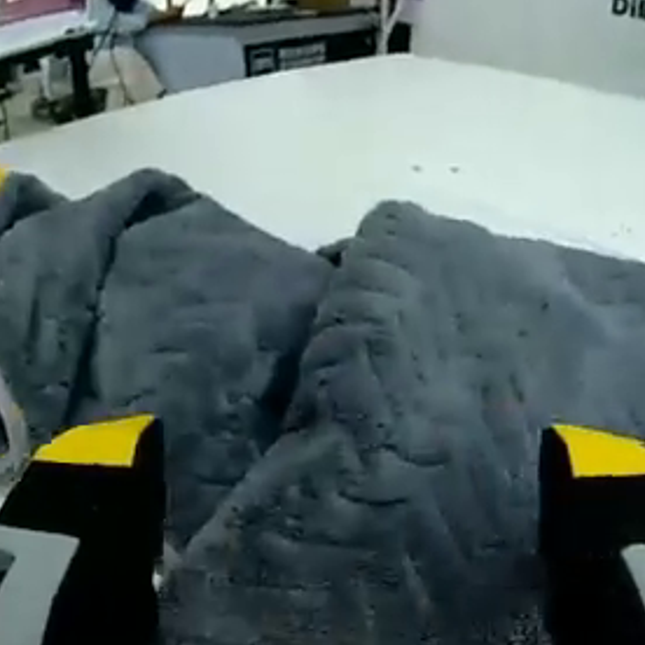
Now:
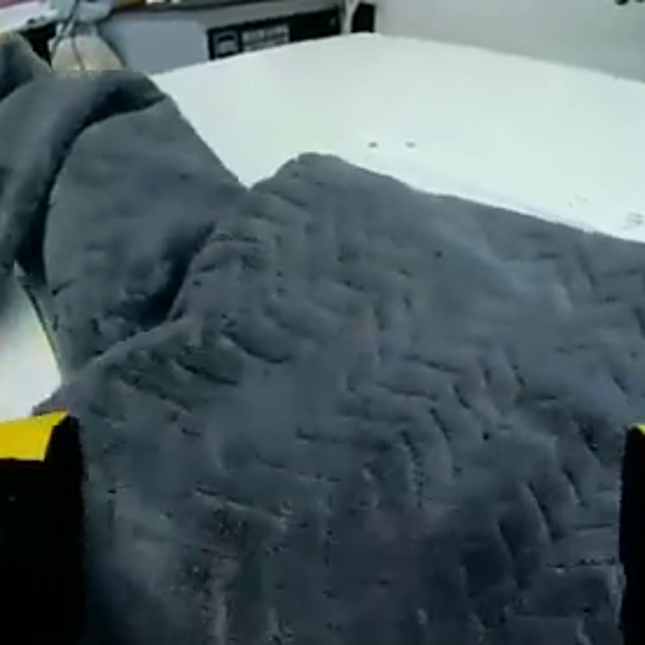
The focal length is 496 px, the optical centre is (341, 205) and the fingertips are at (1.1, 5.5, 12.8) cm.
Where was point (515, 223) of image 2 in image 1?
[597, 265]
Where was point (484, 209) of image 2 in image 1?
[564, 250]
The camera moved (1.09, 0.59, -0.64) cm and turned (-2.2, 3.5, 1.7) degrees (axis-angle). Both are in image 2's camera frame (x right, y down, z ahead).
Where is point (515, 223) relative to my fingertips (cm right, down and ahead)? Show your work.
In image 1: (597, 265)
Lens distortion: too large to triangulate
Estimated depth ≈ 24.2 cm
Right of the camera ≈ 8.9 cm
Down from the camera ≈ 0.9 cm
Offset = (right, down, depth) − fingertips = (8.9, 0.9, 24.2) − (1.1, 5.5, 12.8) = (7.8, -4.6, 11.4) cm
Between the fingers? no
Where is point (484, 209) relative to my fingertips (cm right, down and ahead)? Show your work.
In image 1: (564, 250)
Lens distortion: too large to triangulate
Estimated depth ≈ 24.8 cm
Right of the camera ≈ 7.4 cm
Down from the camera ≈ 0.2 cm
Offset = (right, down, depth) − fingertips = (7.4, 0.2, 24.8) − (1.1, 5.5, 12.8) = (6.3, -5.3, 12.0) cm
Between the fingers? no
